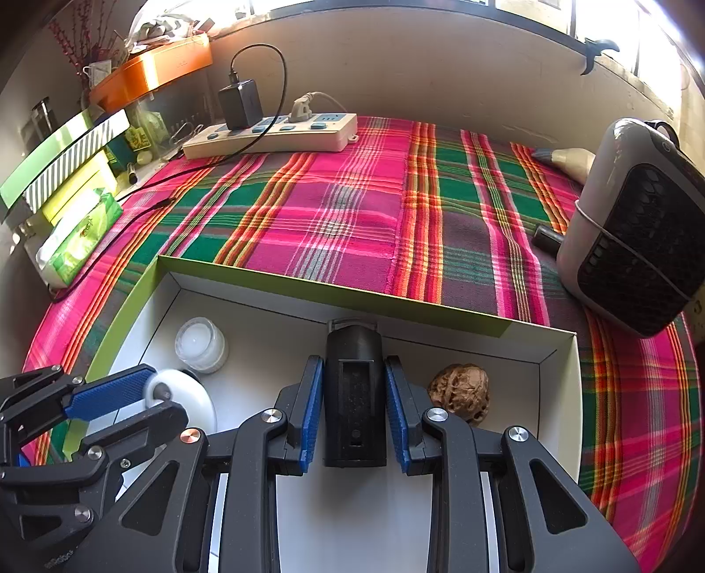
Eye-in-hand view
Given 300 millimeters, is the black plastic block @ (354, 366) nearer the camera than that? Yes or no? Yes.
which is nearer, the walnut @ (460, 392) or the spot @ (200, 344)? Going with the walnut.
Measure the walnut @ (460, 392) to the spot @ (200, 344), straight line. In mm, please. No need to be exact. My estimate is 123 millimeters.
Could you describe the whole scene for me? A robot gripper with dark arms reaches into an open, shallow box that has a few small items in it. The box sits on a table with a bright plaid cloth, with a power strip, stacked packages and a rounded grey and black device around it. Behind the table are a pale wall and bright windows.
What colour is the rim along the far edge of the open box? Green
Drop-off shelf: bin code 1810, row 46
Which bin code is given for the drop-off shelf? 1810
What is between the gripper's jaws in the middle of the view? A black, oblong plastic object
